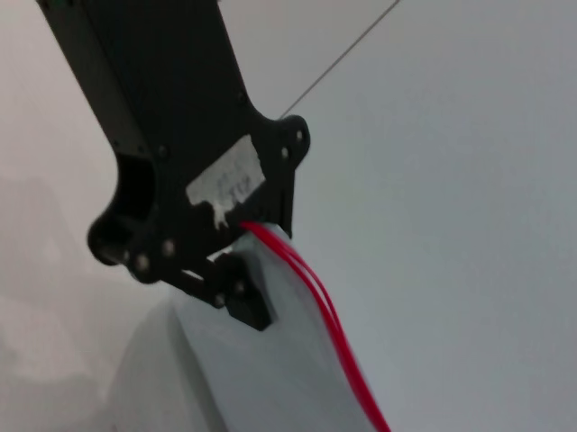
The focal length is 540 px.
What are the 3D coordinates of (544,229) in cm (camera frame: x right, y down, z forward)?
(17.6, 0.8, 38.9)

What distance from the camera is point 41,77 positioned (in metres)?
0.446

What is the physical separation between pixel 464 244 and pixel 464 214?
0.079 feet

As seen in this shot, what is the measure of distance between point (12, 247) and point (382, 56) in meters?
0.360

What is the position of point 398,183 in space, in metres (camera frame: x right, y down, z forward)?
(0.091, -0.030, 0.476)

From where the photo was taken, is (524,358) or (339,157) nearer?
(524,358)

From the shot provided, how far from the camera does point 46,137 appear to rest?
425mm

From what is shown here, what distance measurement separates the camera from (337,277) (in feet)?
1.615

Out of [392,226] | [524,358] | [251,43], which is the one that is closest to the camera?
[524,358]

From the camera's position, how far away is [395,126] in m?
0.495

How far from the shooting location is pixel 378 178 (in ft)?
1.614

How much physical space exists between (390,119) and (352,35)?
0.366 ft

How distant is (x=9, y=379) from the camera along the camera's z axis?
33.6 centimetres

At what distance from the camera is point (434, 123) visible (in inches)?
18.50

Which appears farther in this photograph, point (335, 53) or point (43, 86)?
point (335, 53)

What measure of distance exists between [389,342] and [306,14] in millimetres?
367

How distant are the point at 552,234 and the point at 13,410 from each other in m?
0.367

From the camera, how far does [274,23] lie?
63.5 centimetres

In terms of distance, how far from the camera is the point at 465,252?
421 mm

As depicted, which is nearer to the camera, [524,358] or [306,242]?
[524,358]

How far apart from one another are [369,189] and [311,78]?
0.505ft

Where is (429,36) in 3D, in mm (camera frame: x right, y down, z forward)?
(122, -163, 496)

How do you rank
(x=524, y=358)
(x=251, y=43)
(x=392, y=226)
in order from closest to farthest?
(x=524, y=358), (x=392, y=226), (x=251, y=43)
